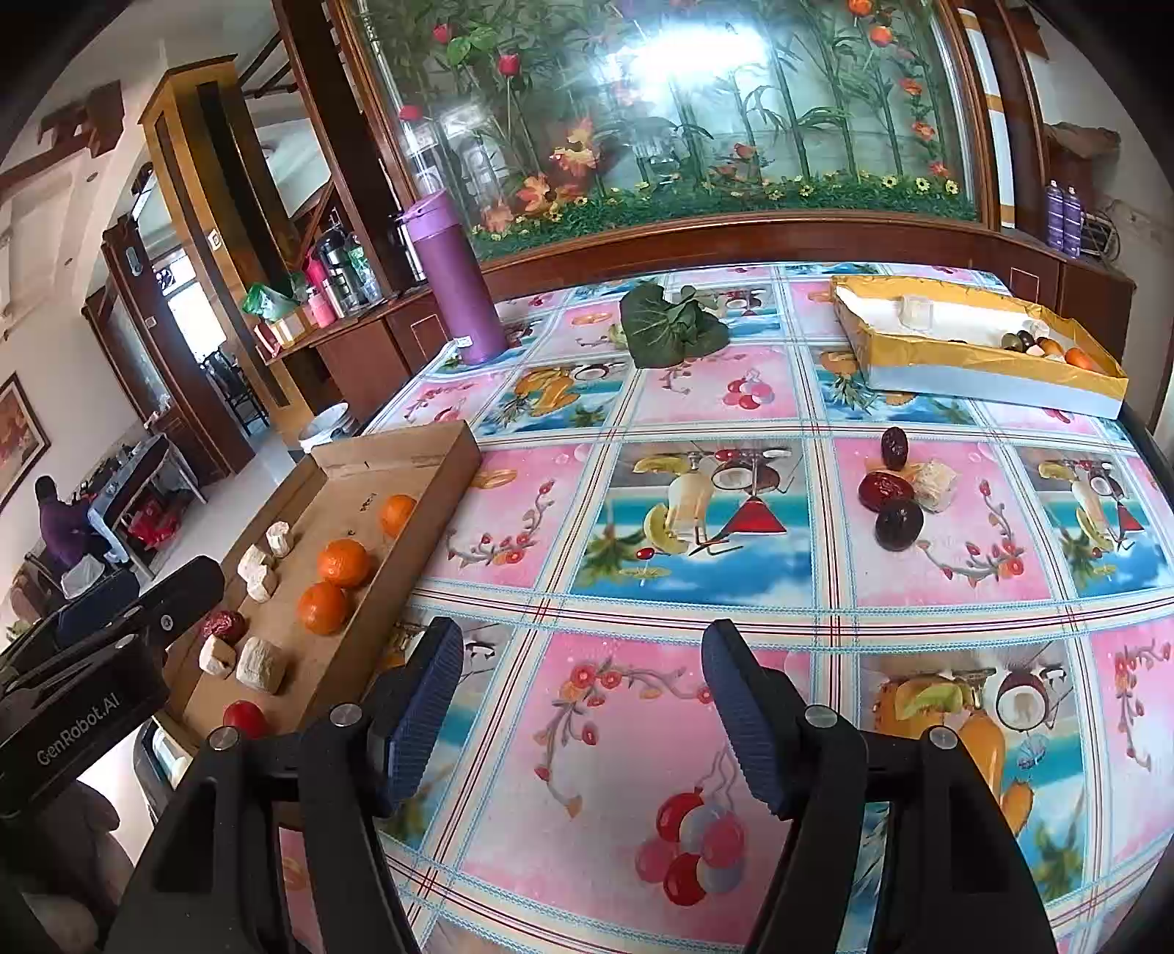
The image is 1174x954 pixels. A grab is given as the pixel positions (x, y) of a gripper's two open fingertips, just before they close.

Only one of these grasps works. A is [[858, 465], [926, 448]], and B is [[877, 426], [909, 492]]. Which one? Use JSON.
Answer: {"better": "A", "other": "blocked"}

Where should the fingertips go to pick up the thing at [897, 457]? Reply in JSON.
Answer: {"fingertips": [[869, 462], [917, 452]]}

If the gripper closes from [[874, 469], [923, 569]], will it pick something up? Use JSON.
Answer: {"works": true}

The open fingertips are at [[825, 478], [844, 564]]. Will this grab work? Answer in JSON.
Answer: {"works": false, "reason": "misses"}

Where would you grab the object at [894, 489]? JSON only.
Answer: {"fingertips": [[859, 521], [963, 503]]}

